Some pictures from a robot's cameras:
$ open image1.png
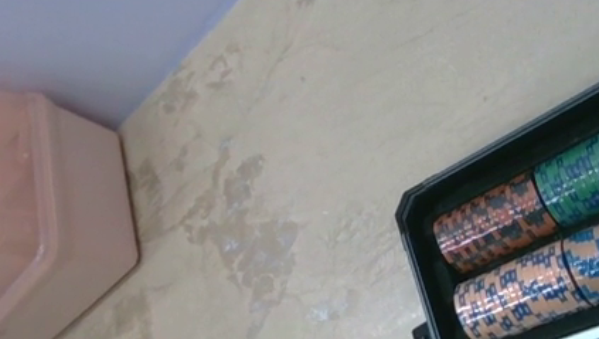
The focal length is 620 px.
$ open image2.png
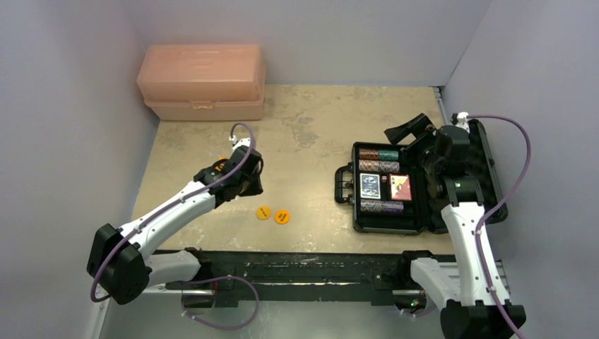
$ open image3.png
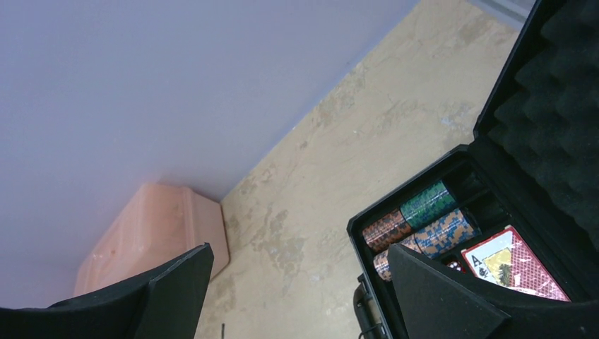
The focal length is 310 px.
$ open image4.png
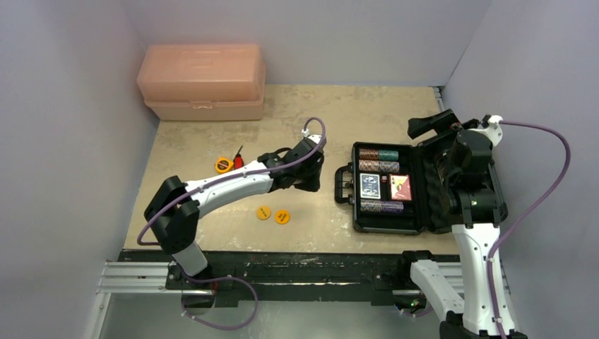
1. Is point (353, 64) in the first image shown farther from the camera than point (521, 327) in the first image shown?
yep
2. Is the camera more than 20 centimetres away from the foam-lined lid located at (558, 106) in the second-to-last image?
yep
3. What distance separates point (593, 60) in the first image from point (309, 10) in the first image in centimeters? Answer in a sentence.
As the crow flies, point (593, 60) in the first image to point (309, 10) in the first image is 27.1 centimetres.
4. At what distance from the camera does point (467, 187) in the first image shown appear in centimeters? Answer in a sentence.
The image puts point (467, 187) in the first image shown at a depth of 38.1 centimetres.
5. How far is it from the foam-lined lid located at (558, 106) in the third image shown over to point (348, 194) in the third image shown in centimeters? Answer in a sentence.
Going straight from the foam-lined lid located at (558, 106) in the third image shown to point (348, 194) in the third image shown covers 33.6 centimetres.
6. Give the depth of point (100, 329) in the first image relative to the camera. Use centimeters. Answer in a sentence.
The estimated depth of point (100, 329) in the first image from the camera is 71.4 centimetres.
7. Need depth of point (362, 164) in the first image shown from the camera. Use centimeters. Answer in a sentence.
Point (362, 164) in the first image shown is at a depth of 49.3 centimetres.
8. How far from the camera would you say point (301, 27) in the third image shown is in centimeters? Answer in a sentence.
The estimated depth of point (301, 27) in the third image shown from the camera is 58.1 centimetres.
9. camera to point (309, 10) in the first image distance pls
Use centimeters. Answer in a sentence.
The estimated depth of point (309, 10) in the first image from the camera is 57.9 centimetres.
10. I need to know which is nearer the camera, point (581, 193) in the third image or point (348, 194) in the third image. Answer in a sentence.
Of the two, point (581, 193) in the third image and point (348, 194) in the third image, the one nearest the camera is point (581, 193) in the third image.
